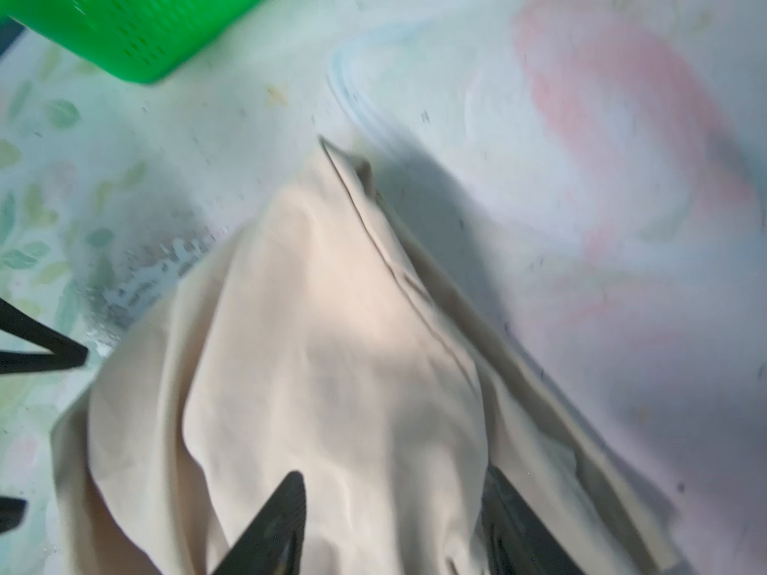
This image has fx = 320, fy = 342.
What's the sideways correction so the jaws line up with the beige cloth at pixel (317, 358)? Roughly 32 mm left for the beige cloth at pixel (317, 358).
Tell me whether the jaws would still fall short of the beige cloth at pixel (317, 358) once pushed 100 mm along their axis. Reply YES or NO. NO
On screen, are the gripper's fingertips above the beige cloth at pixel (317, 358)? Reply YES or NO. NO.
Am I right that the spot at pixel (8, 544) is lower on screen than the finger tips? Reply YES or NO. YES.
